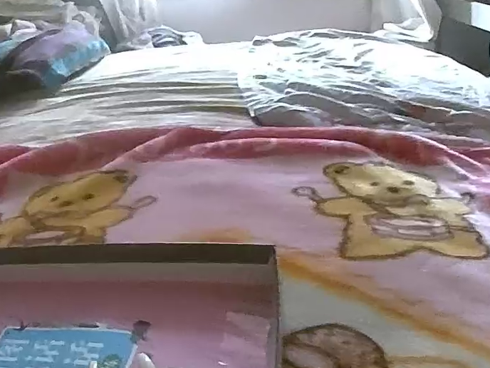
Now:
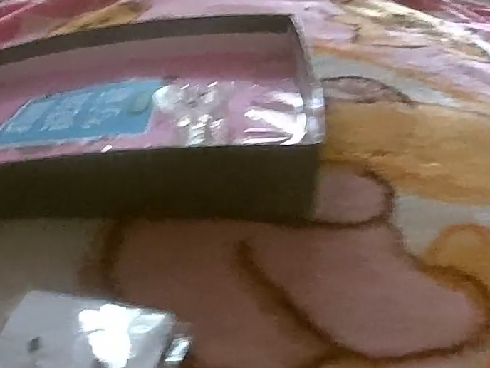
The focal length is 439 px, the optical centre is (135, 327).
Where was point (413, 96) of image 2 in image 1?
[388, 349]
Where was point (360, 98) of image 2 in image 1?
[331, 364]
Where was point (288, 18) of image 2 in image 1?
[271, 247]
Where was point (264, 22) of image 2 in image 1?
[246, 252]
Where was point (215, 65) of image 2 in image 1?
[190, 303]
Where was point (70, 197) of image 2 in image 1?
out of view
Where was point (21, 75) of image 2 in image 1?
out of view
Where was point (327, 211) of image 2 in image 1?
out of view
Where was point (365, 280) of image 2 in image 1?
out of view
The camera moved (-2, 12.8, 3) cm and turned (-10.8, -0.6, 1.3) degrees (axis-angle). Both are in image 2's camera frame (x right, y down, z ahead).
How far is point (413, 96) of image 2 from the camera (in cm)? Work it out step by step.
Same point in image 1: (388, 349)
Lens distortion: too large to triangulate
Estimated depth ≈ 23.5 cm
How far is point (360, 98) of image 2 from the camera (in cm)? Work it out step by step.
Same point in image 1: (331, 364)
Lens distortion: too large to triangulate
Estimated depth ≈ 24.1 cm
